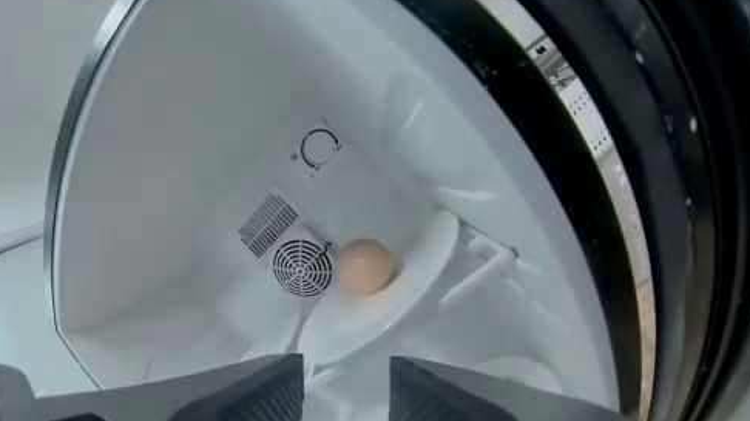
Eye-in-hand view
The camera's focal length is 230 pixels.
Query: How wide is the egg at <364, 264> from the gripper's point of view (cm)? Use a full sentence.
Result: Edge to edge, the egg at <364, 264> spans 4.1 cm.
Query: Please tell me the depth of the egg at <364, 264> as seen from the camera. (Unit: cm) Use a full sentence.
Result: From where the picture was taken, the egg at <364, 264> is about 16.4 cm away.
